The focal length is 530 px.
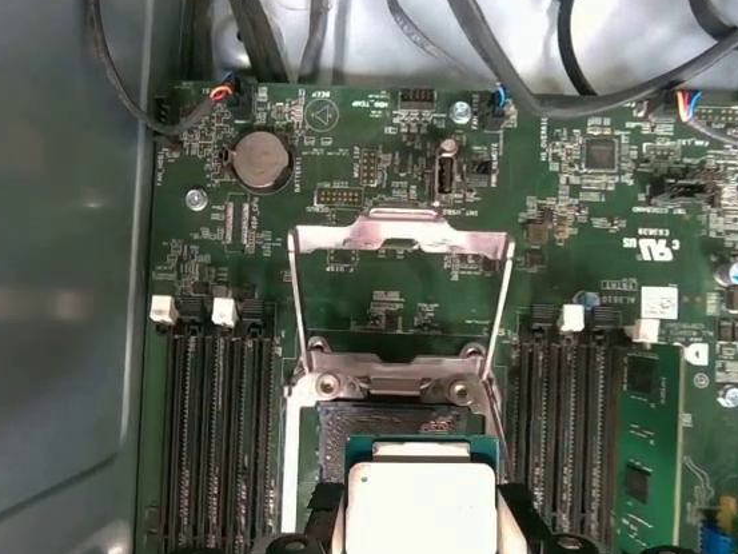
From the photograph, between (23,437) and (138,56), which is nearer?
(23,437)

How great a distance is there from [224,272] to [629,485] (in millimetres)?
156

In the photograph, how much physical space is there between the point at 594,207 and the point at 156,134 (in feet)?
0.519

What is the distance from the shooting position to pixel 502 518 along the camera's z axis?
0.446 ft

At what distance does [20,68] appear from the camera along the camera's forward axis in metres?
0.131

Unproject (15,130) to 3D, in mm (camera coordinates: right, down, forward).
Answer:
(-84, -35, 130)

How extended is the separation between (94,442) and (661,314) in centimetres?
19.6

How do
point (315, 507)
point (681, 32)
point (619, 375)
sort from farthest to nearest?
point (681, 32), point (619, 375), point (315, 507)

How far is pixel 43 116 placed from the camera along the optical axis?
0.140 meters

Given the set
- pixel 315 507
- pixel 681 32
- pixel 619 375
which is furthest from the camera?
pixel 681 32

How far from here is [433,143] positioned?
19.4cm

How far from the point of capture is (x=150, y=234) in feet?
0.642

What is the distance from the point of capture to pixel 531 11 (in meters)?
0.206

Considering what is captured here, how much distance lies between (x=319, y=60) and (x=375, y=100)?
0.035 m

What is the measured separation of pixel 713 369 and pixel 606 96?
0.105 m

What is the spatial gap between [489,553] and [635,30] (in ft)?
0.653

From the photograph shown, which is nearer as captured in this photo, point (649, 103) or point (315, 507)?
point (315, 507)

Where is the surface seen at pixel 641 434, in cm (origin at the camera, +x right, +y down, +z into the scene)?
(8.8, 5.1, 16.4)

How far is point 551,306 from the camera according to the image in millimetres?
174

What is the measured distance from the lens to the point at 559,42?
0.657 ft

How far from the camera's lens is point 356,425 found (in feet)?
0.596

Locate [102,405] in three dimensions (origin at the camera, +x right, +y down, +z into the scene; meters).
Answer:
(-0.085, 0.041, 0.170)

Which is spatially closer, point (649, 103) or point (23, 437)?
point (23, 437)
